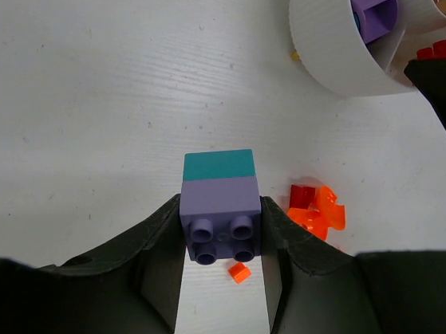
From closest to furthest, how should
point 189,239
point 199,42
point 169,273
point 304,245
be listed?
point 304,245, point 169,273, point 189,239, point 199,42

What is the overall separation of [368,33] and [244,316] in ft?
0.900

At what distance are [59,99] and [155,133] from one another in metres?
0.075

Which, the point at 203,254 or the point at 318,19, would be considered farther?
the point at 318,19

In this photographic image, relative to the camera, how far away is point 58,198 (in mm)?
242

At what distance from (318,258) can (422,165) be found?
1.251 feet

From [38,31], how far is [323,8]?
0.207 metres

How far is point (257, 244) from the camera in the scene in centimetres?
13.2

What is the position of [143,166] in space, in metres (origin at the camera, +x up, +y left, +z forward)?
(0.001, 0.065, 0.262)

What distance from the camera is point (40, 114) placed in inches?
9.14

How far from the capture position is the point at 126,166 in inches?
10.12

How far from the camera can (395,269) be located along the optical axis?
3.1 centimetres

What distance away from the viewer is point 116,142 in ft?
0.828

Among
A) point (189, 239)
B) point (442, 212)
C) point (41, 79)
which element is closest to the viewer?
point (189, 239)

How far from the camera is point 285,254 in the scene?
0.252ft

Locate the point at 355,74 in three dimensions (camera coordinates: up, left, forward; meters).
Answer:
(0.072, -0.103, 0.239)

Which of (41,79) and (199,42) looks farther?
(199,42)

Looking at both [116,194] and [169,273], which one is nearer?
[169,273]

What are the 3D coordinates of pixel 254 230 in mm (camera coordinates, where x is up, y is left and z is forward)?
(-26, -13, 126)

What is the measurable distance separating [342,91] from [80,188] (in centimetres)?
23.8

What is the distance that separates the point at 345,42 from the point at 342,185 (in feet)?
0.542

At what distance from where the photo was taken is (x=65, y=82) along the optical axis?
23.6 cm

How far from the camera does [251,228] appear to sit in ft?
0.397
